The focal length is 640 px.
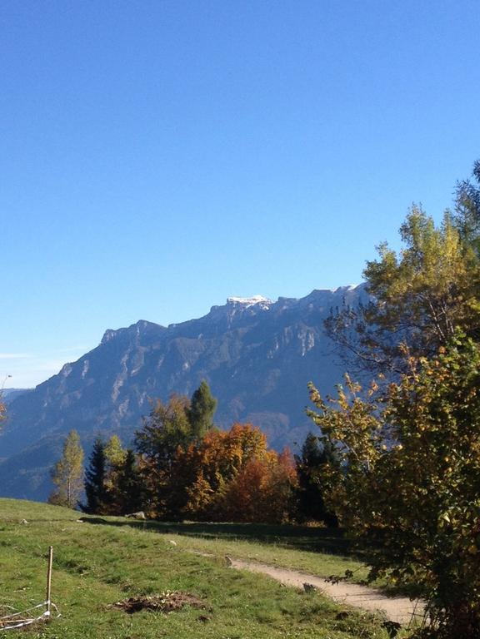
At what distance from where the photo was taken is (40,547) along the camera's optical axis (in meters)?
26.3

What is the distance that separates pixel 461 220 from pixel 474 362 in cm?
2911

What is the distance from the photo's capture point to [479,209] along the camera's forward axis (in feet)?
117

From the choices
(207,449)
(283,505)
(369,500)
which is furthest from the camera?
(207,449)

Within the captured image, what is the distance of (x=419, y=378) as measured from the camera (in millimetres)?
9453

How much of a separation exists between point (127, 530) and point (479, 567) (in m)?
25.5

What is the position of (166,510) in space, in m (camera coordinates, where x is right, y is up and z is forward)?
(-7.64, -19.80, 66.62)

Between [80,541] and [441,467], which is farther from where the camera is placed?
[80,541]

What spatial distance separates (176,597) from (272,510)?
39818 mm

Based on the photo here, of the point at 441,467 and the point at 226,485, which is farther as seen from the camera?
the point at 226,485

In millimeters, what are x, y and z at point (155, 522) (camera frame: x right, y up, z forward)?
(-5518, -13291, 41969)

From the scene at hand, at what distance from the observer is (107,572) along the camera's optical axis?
22.2 m

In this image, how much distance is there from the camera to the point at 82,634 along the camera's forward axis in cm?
1466

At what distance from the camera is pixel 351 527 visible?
975 centimetres

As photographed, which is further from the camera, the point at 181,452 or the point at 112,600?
the point at 181,452

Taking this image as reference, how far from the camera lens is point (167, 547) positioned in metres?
25.4

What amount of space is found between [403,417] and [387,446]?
1.83m

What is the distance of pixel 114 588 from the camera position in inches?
790

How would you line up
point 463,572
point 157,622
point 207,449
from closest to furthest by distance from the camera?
point 463,572 → point 157,622 → point 207,449

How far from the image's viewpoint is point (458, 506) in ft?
27.0

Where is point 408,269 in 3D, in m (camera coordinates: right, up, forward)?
(8.45, 2.48, 32.22)

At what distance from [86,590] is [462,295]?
20.5m

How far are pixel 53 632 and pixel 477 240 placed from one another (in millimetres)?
26743
